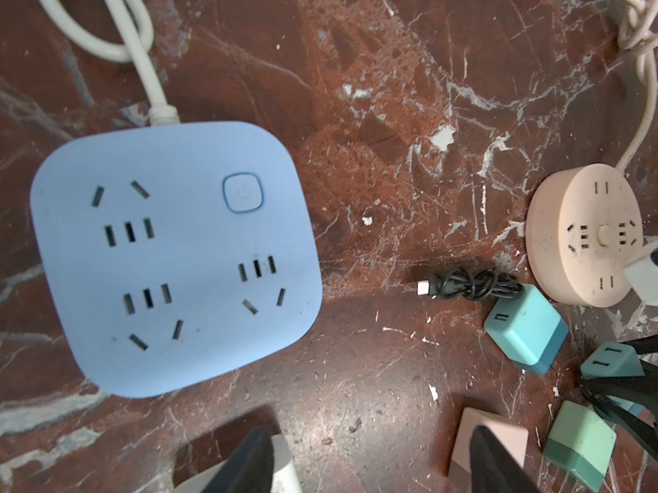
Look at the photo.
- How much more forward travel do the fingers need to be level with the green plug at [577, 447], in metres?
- About 0.098 m.
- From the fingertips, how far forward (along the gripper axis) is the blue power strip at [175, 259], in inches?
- About 2.3 in.
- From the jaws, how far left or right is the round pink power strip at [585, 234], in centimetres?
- Right by 15.5 cm.
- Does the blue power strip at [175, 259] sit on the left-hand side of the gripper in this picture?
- Yep.
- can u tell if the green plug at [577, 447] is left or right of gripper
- Right.
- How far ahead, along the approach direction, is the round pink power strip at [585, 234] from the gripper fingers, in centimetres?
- About 16.4 cm.
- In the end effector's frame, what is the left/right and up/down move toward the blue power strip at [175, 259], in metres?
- Left by 0.078 m, up by 0.023 m.
